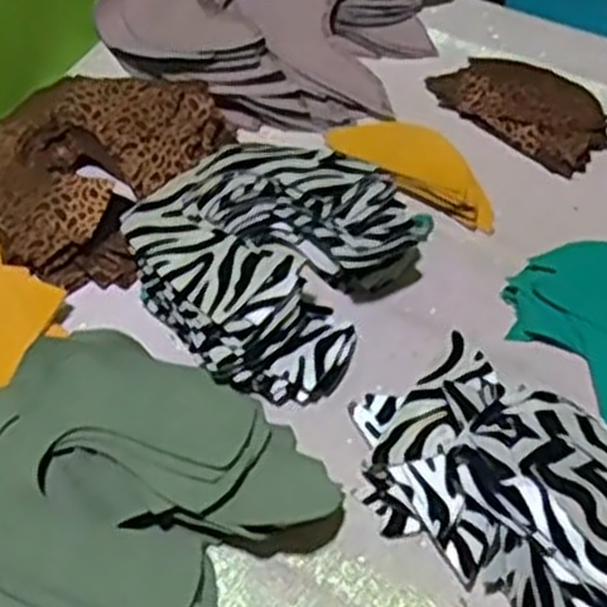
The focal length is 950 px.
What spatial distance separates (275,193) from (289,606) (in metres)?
0.27

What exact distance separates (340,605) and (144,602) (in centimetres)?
10.6

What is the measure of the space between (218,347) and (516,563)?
0.21m

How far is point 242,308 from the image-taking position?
0.58m

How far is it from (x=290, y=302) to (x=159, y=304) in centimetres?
9.6

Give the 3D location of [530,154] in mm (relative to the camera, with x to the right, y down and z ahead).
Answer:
(170, -112, 709)

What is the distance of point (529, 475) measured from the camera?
50.9cm

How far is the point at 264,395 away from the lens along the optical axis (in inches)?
23.54

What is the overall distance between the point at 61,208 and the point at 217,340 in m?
0.17

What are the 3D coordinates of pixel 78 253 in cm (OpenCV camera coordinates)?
(-15.8, -3.6, 66.5)

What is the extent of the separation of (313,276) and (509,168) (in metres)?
0.17

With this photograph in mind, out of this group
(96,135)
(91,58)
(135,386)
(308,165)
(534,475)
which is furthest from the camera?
(91,58)

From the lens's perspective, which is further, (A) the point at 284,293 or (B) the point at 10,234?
(B) the point at 10,234

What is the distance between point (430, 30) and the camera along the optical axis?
2.592 ft

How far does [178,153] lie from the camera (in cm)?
70.8

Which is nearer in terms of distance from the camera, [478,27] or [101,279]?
[101,279]

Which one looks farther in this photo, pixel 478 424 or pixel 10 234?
pixel 10 234

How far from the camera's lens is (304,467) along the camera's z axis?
0.56 m

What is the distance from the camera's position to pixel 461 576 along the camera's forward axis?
522mm

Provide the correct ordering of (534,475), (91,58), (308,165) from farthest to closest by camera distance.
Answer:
(91,58) > (308,165) > (534,475)

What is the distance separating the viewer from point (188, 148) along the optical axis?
0.71m

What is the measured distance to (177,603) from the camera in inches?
20.03

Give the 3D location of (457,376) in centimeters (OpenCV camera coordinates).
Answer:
(9.5, 4.5, 59.0)
